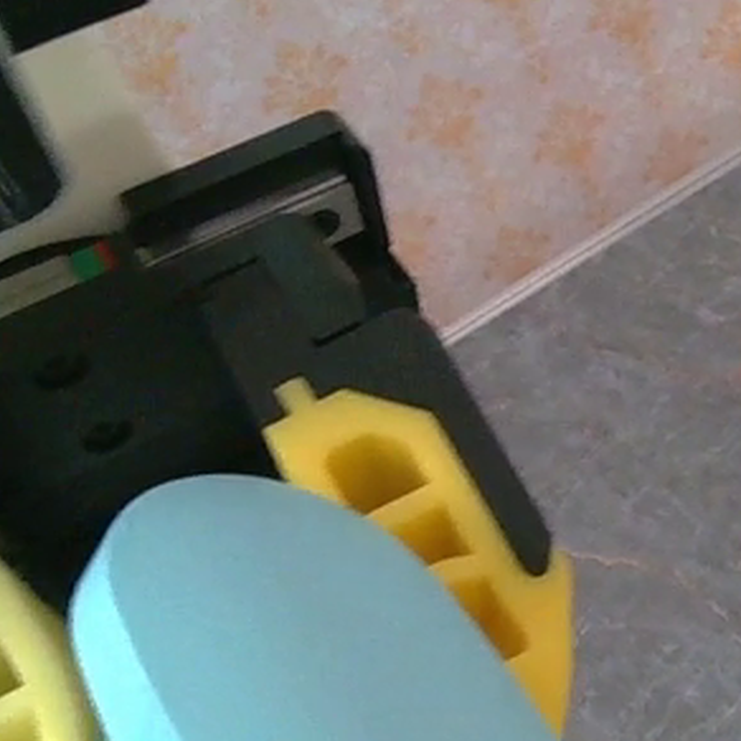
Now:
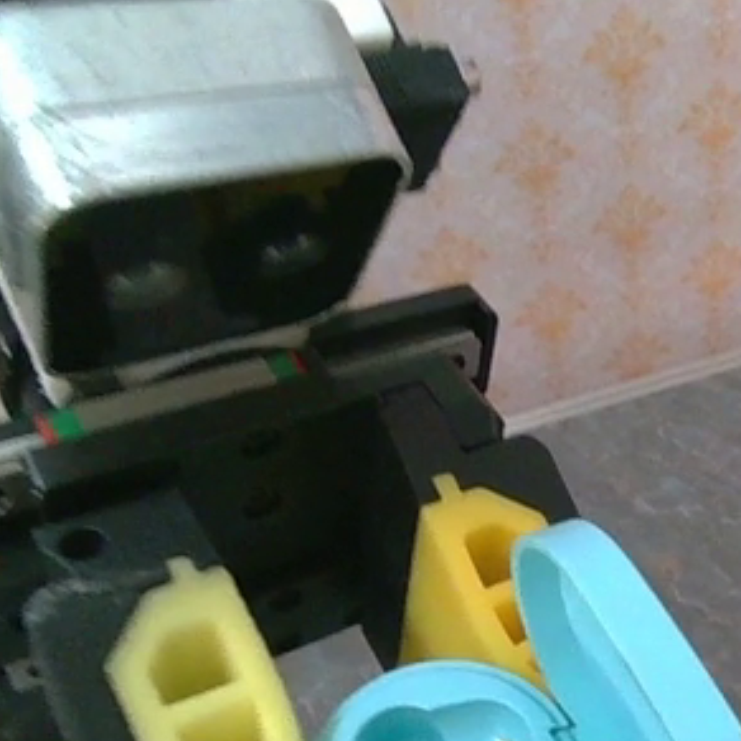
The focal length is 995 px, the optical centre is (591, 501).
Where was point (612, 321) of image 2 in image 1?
[638, 125]
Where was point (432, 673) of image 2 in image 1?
moved
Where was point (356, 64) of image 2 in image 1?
moved
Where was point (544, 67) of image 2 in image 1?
out of view
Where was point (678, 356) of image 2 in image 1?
[721, 144]
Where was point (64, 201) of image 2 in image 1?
out of view
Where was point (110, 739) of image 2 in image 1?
out of view
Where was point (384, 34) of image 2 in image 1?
out of view
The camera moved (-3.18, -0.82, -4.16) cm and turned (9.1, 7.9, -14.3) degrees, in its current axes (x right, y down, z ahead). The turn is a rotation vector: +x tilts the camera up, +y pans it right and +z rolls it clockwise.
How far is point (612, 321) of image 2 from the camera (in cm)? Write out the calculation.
Match in image 1: (638, 125)
Lens distortion: small
Corrected for the turn = (638, 125) rotated by (-9.1, -7.9, 14.3) degrees = (571, 301)
Parallax in x = 571 − 612 = -41 px
Pixels from centre = 571 − 591 = -20 px
Depth = (focal length × move right − pixels from centre × move ahead) / parallax = (995 × (-3.18) − (-20) × (-4.16)) / (-41) = (-3164.1 − 83.2) / (-41) = -3247.3 / (-41) = 79.2 cm
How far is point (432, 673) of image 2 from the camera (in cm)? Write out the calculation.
Match in image 1: it moved, so can't triangulate
Depth by eye ≈ 14.5 cm
